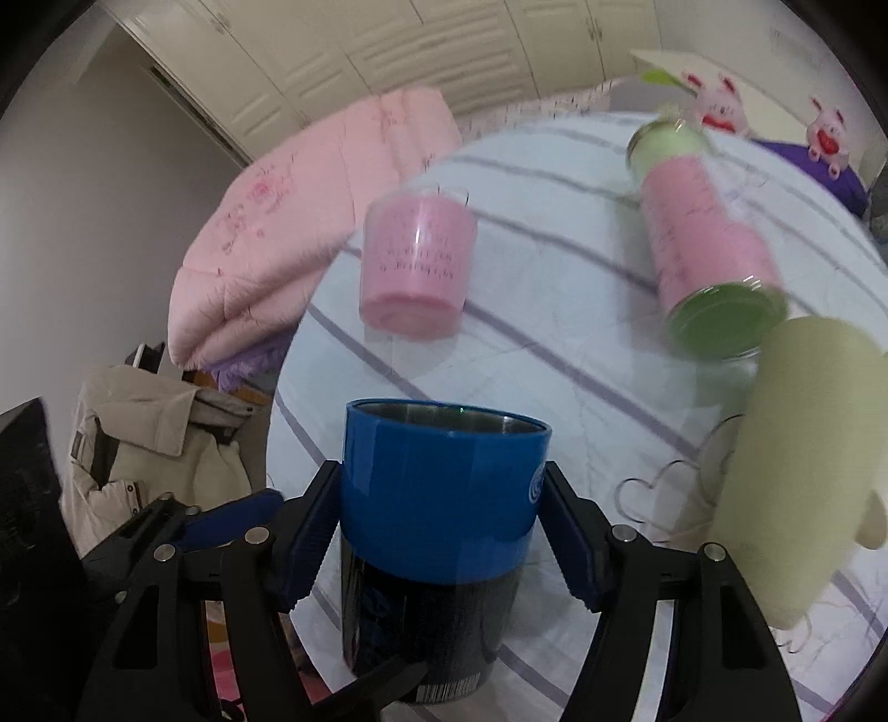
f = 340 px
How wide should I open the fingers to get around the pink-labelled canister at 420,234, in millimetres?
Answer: 59 millimetres
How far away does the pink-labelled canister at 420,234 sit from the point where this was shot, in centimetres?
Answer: 16.4 centimetres
